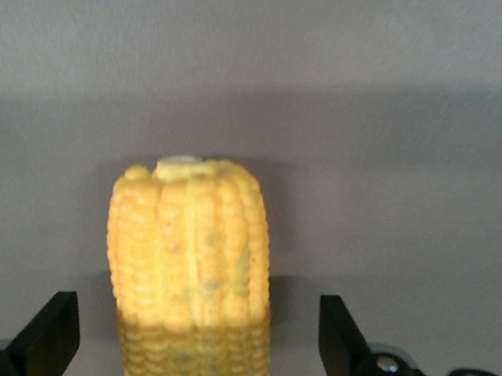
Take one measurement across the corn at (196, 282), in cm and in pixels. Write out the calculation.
Real size ≈ 4.7 cm
Edge pixels: (111, 282), (269, 282)
Apparent size = 269 − 111 = 158 px
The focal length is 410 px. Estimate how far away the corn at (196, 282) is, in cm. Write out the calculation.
Depth = focal length × real size ÷ apparent size = 410 × 4.7 ÷ 158 = 12.2 cm
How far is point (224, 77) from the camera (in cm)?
14.9
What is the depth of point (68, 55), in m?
0.149
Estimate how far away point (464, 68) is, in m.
0.146
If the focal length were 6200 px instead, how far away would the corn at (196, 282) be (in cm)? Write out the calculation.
Depth = focal length × real size ÷ apparent size = 6200 × 4.7 ÷ 158 = 184.4 cm
